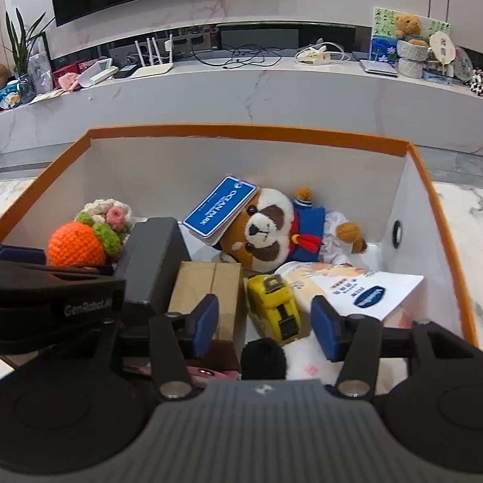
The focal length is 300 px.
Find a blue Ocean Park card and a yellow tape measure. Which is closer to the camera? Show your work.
Blue Ocean Park card: pixel (220, 210), depth ≈ 23.3 cm
Yellow tape measure: pixel (275, 307), depth ≈ 18.3 cm
Depths: 18.3 < 23.3
Closer: yellow tape measure
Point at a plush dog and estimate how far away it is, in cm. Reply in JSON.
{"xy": [271, 236], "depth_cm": 22.9}
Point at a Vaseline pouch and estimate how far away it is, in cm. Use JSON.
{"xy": [348, 285], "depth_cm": 17.8}
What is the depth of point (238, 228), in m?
0.232
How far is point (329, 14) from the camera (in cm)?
110.8
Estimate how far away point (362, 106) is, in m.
1.173
